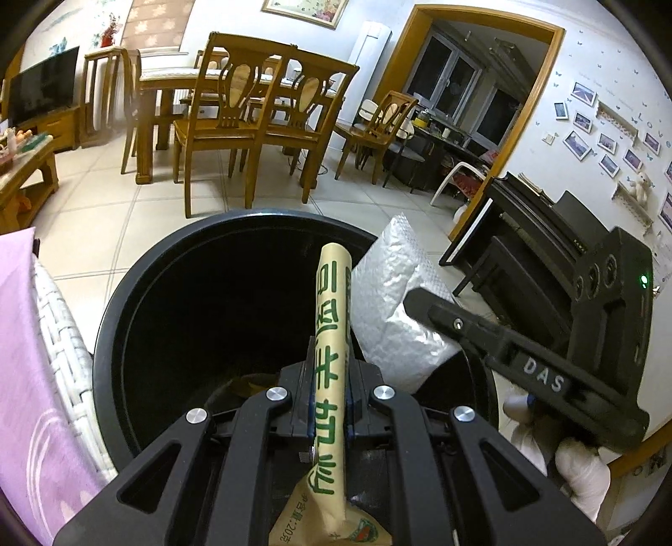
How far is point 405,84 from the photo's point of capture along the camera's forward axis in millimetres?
2754

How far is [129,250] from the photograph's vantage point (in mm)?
1006

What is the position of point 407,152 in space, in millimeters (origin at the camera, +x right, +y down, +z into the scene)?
(822, -1363, 2415)

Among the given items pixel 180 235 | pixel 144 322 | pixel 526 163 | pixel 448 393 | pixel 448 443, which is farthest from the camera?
pixel 526 163

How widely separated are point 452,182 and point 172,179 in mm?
2760

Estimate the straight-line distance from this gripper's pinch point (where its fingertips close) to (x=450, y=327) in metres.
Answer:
0.069

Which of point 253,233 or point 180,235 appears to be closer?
point 180,235

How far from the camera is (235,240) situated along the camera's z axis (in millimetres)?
202

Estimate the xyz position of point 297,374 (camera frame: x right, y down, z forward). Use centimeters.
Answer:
(-1.2, 3.3, 8.8)

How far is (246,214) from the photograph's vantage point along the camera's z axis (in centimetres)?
20.2

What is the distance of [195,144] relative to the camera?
104.0 cm

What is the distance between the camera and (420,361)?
0.500 feet

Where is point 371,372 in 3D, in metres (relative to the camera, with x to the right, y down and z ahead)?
(0.016, 0.034, 0.093)

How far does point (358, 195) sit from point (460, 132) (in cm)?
261.1

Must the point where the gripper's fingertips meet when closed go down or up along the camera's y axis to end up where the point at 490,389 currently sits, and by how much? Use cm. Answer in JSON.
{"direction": "down", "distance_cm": 5.5}

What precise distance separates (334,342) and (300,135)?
169.9 cm

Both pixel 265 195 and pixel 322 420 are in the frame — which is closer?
pixel 322 420

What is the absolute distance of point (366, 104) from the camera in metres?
2.525

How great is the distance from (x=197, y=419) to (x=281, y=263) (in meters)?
0.193

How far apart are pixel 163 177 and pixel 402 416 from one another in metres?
2.061

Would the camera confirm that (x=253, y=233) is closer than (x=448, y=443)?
No

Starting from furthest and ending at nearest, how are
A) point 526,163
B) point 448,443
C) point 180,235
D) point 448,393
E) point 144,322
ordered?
point 526,163, point 448,393, point 180,235, point 144,322, point 448,443

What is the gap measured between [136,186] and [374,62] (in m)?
2.888

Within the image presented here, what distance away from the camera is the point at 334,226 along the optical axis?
249 mm

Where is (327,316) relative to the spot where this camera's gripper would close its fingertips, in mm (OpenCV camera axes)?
(0, -23, -43)

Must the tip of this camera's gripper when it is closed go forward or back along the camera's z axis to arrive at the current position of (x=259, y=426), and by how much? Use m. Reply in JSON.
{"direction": "back", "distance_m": 0.070}

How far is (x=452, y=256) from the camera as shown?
181.6 centimetres
